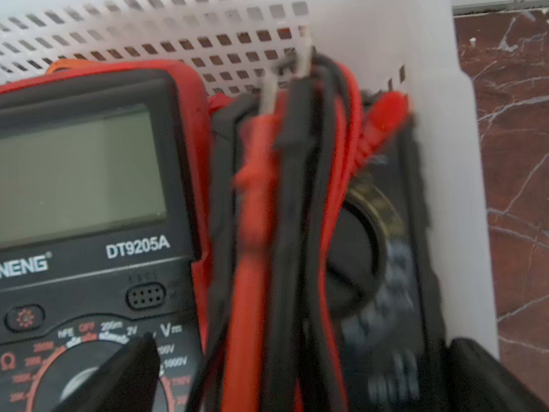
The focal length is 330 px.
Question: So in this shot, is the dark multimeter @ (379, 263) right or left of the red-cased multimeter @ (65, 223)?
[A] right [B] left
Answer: [A]

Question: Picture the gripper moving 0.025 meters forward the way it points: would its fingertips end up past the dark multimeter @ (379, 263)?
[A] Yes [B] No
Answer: [A]

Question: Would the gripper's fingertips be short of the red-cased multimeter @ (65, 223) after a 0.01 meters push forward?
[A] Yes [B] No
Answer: [A]

